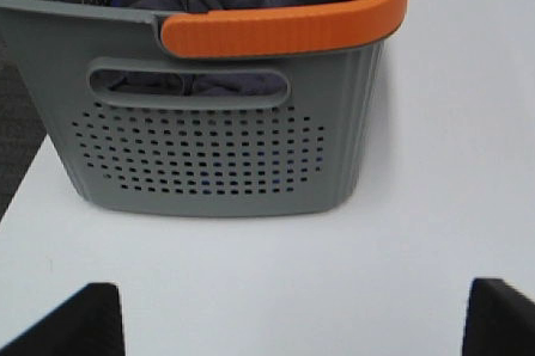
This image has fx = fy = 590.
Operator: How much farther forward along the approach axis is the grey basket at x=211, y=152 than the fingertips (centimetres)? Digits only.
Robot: 27.8
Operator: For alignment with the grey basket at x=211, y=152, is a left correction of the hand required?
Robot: yes
